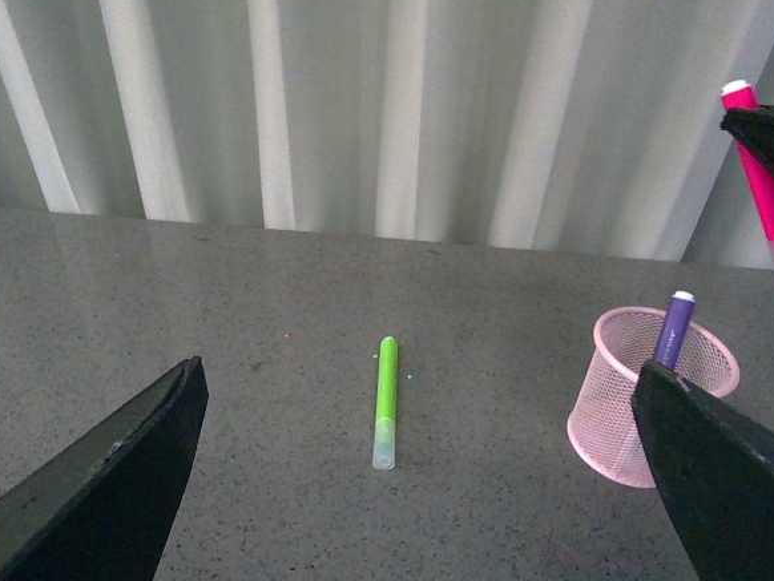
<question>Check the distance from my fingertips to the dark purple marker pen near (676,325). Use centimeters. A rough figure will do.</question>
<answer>34 centimetres.</answer>
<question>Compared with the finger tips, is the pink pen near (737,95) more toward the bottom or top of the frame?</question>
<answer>The pink pen near (737,95) is nearer the top of the frame than the finger tips.</answer>
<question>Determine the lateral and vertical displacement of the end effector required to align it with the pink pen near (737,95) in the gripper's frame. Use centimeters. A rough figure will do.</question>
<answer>Right by 19 centimetres; up by 1 centimetre.</answer>
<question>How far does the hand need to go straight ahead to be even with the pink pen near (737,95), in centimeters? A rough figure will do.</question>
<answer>21 centimetres.</answer>
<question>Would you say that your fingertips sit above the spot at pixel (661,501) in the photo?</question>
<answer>Yes.</answer>
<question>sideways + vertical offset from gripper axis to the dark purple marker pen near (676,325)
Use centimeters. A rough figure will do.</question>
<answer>You'd move 21 centimetres to the right and 15 centimetres down.</answer>
